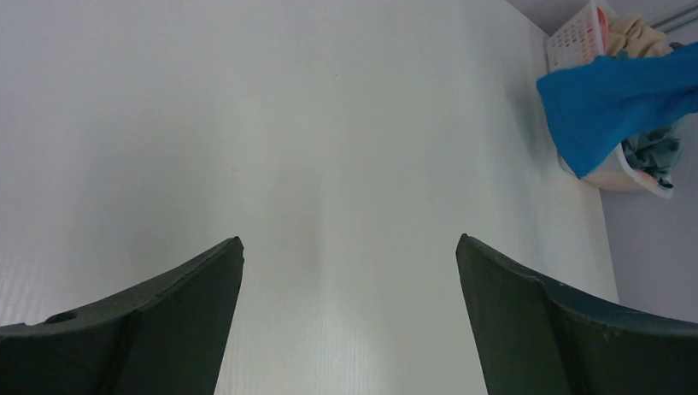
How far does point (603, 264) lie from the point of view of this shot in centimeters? Looks like 67.9 centimetres.
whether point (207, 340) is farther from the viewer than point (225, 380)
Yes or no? No
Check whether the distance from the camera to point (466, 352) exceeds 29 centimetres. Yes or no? Yes
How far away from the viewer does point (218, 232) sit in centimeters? Around 27.3 centimetres.
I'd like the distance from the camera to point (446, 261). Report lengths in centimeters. I'd say 41.6 centimetres.
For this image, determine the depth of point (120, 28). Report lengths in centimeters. About 26.2 centimetres.
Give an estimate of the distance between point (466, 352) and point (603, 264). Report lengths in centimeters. Looks like 44.4 centimetres.
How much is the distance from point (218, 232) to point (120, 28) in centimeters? It's about 15.9 centimetres.
